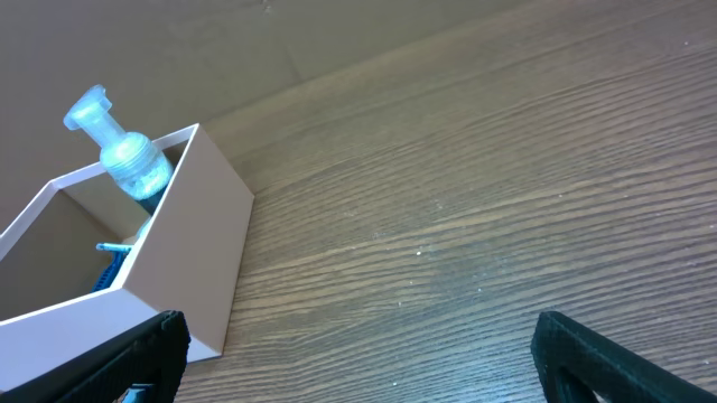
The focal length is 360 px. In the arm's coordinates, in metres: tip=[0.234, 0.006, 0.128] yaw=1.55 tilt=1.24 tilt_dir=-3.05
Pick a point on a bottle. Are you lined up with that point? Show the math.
Bottle: at (136, 162)
Where the gripper would land if lowered straight down: below the picture
Gap right in the picture ≈ -0.206 m
Gap up in the picture ≈ 0.193 m
Picture right, in the arm's axes = (cos(yaw), sin(yaw)) = (cos(1.55), sin(1.55)) = (0.021, 1.000)
Picture up, in the arm's axes = (-sin(yaw), cos(yaw)) = (-1.000, 0.021)
Move = gap right × picture right + gap up × picture up = -0.206 × (0.021, 1.000) + 0.193 × (-1.000, 0.021) = (-0.197, -0.202) m
New position = tip + move = (0.234, 0.006) + (-0.197, -0.202) = (0.037, -0.196) m
Length of the move = √((-0.197)² + (-0.202)²) = 0.282 m
Lined up (within 0.02 m)? 0.282 ≥ 0.02, so no
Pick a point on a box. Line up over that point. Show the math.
Box: at (61, 319)
Where the gripper would land if lowered straight down: below the picture
Gap right in the picture ≈ -0.213 m
Gap up in the picture ≈ 0.065 m
Picture right, in the arm's axes = (cos(yaw), sin(yaw)) = (cos(1.55), sin(1.55)) = (0.021, 1.000)
Picture up, in the arm's axes = (-sin(yaw), cos(yaw)) = (-1.000, 0.021)
Move = gap right × picture right + gap up × picture up = -0.213 × (0.021, 1.000) + 0.065 × (-1.000, 0.021) = (-0.069, -0.212) m
New position = tip + move = (0.234, 0.006) + (-0.069, -0.212) = (0.165, -0.206) m
Length of the move = √((-0.069)² + (-0.212)²) = 0.223 m
Lined up before the move (within 0.02 m)? 0.223 ≥ 0.02, so no
